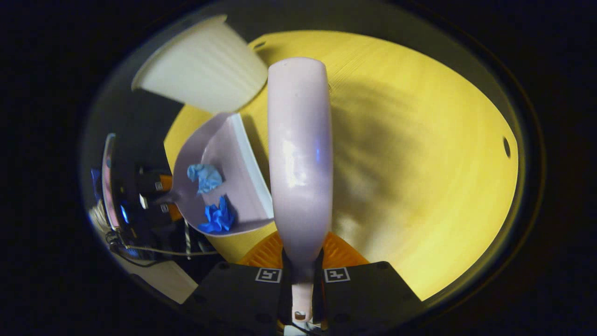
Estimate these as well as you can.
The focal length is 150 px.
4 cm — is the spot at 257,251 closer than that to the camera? no
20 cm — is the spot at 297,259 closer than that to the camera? yes
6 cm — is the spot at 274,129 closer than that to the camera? no
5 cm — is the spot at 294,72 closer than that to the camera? no
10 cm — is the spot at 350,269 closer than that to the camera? yes
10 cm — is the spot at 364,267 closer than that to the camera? yes
